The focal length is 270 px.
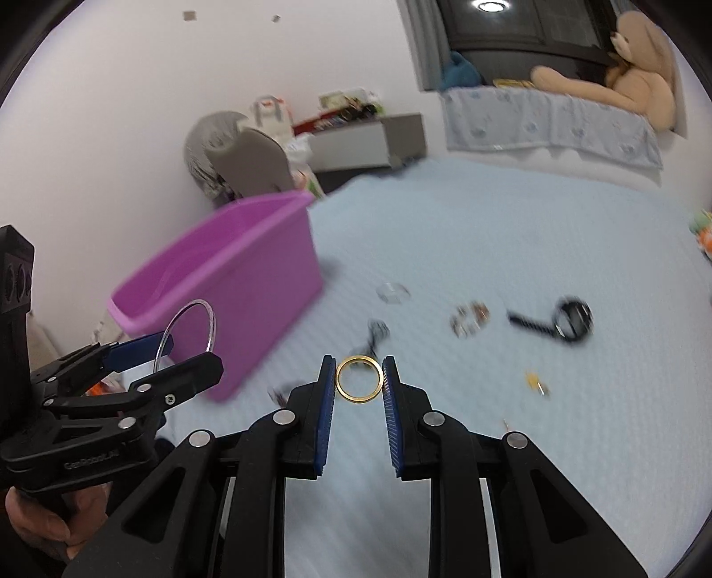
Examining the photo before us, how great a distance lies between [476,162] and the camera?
1.102 m

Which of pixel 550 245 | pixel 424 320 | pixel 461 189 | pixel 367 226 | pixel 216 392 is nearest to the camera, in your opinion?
pixel 216 392

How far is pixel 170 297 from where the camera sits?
0.245 meters

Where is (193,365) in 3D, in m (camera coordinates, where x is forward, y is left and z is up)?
(0.117, 0.082, -0.031)

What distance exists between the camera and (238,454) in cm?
6.6

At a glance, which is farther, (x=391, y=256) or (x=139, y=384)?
(x=391, y=256)

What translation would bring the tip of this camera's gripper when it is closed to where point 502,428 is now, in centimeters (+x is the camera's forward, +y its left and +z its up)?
(12.2, -16.0, -10.2)

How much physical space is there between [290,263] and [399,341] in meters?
0.207

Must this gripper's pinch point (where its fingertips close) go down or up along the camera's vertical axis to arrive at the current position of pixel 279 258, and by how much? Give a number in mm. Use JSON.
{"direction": "up", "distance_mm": 103}

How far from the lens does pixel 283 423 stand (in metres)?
0.075

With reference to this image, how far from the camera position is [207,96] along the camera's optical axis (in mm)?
1063

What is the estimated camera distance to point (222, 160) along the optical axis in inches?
36.11

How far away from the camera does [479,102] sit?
92.3 cm

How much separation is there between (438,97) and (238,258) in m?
1.302

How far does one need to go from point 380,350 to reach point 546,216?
618 mm

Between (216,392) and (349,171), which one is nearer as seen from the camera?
(216,392)

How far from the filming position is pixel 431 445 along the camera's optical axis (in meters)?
0.070

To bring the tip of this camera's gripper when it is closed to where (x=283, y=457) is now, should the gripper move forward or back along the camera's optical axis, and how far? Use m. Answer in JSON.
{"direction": "back", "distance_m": 0.064}

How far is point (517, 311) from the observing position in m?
0.378

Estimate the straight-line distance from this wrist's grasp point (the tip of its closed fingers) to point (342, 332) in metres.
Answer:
0.298

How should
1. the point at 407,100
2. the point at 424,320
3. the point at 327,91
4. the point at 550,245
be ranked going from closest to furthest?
the point at 424,320 < the point at 550,245 < the point at 407,100 < the point at 327,91

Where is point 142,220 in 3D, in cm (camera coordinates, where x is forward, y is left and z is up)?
(102.6, 109.1, 42.2)

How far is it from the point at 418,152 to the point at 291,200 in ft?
3.223

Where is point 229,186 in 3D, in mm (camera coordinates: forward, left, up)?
(1087, 591, 546)

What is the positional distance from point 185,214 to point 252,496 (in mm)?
1592

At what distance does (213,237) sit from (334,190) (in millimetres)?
854

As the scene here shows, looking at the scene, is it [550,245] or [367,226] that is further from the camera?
[367,226]
